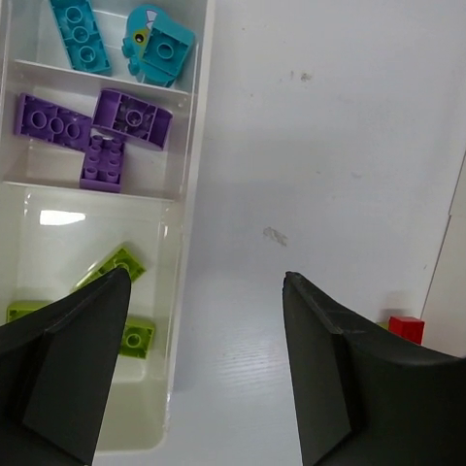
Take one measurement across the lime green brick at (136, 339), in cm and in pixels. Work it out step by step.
Actual span: about 3.5 cm
Edge pixels: (133, 356), (142, 319)
Span in the image = sqrt((142 - 133)^2 + (356 - 319)^2) = 38 px
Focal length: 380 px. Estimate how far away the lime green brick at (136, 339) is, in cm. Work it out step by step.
Depth = focal length * actual span / span in the image = 380 * 3.5 / 38 = 35.0 cm
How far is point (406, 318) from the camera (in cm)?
42.5
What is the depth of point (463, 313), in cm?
41.4
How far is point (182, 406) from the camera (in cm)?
40.0
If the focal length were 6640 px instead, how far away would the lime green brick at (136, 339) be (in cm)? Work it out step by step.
Depth = focal length * actual span / span in the image = 6640 * 3.5 / 38 = 611.6 cm
